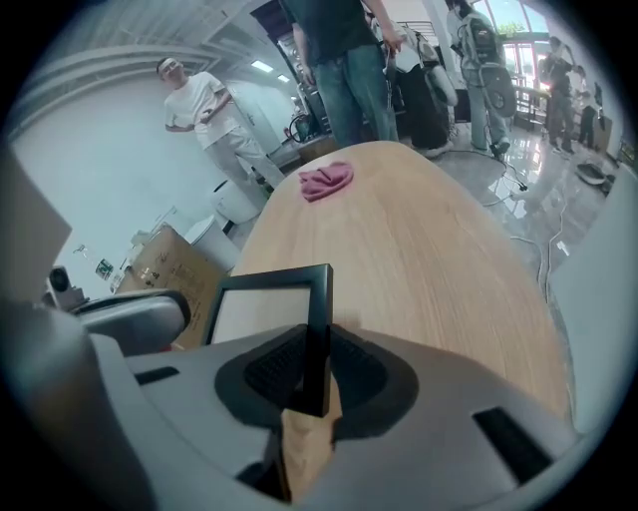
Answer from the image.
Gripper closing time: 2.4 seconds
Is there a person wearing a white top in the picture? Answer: Yes, a person in a white top is standing at the upper left.
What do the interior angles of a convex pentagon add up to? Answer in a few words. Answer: 540 degrees
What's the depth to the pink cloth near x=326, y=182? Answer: Approximately 35.3 centimeters.
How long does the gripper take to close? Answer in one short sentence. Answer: The gripper takes 2.4 seconds to close.
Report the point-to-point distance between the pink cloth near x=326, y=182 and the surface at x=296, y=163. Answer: They're about 200.6 centimeters apart.
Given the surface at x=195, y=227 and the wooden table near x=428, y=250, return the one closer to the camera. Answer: The wooden table near x=428, y=250, I think.
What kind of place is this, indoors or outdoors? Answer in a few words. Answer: Indoors, in a large room
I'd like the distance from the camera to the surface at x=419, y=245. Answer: 17.3 centimeters or so.
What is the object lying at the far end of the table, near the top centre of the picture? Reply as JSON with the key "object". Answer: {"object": "pink cloth"}
